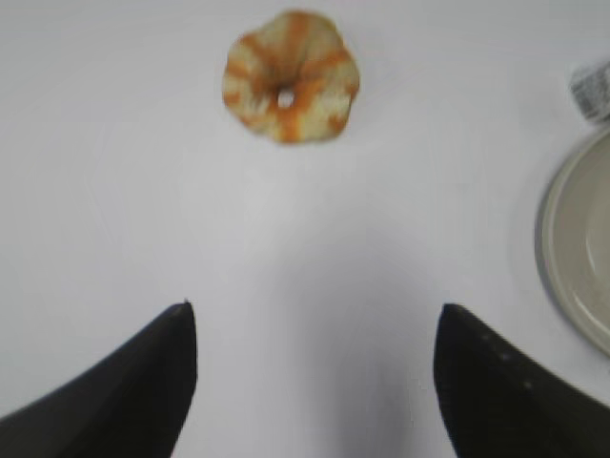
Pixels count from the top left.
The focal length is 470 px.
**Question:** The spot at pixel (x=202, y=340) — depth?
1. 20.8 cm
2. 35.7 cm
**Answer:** 2

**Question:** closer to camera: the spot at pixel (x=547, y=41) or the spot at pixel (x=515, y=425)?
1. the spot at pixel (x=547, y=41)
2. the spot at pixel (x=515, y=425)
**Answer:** 2

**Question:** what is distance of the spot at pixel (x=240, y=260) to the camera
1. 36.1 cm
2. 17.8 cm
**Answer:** 1

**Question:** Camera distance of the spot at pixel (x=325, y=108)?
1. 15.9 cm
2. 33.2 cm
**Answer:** 2

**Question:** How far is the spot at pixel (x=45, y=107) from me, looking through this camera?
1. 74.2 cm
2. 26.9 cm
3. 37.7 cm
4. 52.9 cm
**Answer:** 3

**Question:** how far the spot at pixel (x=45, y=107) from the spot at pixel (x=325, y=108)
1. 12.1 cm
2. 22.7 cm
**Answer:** 2

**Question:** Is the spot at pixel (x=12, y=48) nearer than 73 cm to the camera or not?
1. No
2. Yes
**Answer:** 2

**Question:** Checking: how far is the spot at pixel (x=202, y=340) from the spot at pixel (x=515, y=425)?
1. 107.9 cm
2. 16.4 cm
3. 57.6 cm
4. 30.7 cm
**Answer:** 4

